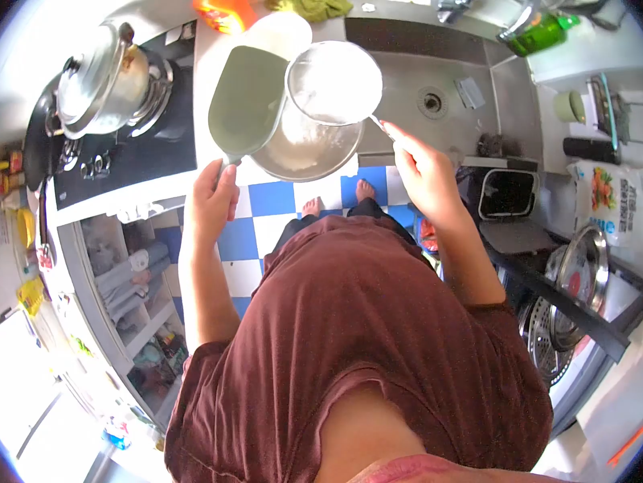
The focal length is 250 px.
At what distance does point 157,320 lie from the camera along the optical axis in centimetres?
128.9

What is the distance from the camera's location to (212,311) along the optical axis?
32.5 cm

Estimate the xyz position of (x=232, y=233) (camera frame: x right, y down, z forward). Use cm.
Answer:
(-48.3, -4.3, 129.3)

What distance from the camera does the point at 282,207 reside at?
1268 mm

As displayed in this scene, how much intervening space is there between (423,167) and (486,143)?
616 millimetres

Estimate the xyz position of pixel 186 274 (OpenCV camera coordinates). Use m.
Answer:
(-0.185, 0.045, 0.302)

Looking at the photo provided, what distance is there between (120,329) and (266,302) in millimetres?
1180

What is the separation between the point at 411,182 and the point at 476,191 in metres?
0.47

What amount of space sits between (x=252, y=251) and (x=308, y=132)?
3.479 feet

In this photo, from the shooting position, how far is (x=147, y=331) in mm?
1159

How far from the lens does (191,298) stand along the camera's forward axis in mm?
311

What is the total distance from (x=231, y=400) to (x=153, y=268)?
143.1 centimetres

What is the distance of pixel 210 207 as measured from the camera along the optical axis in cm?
28.9

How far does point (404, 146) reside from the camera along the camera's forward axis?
284 mm

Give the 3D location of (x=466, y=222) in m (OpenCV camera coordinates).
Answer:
(0.185, -0.023, 0.277)

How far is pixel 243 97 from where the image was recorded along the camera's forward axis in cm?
28.3

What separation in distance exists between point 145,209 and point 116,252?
691mm

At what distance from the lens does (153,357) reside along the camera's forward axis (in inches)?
44.53
